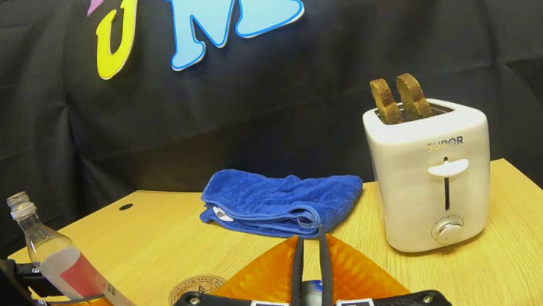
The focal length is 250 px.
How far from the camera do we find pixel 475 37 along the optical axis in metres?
0.262

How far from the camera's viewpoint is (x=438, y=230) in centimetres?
17.9

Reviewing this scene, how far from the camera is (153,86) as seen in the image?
1.841 ft

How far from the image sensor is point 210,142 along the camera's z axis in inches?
21.71

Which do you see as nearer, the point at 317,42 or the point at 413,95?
the point at 413,95

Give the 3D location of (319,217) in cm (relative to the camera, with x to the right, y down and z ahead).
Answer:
(6.0, 9.6, 29.5)

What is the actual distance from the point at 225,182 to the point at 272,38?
363 mm

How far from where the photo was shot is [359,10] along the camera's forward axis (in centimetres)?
33.6

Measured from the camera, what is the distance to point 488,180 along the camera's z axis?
0.158m

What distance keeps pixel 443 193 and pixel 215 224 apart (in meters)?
0.387

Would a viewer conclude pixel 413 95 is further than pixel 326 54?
No

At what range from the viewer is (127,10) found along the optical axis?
1.660 feet

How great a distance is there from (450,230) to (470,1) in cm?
46.6

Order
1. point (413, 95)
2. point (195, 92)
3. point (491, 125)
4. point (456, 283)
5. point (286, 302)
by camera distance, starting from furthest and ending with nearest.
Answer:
point (195, 92)
point (491, 125)
point (413, 95)
point (456, 283)
point (286, 302)

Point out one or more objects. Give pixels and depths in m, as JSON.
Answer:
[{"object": "teapot lid", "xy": [313, 294], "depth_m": 0.079}]

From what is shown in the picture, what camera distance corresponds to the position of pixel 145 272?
0.989 ft

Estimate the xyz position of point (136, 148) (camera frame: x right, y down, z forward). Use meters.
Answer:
(-0.430, -0.006, 0.665)

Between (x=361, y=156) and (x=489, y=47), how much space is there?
0.363m
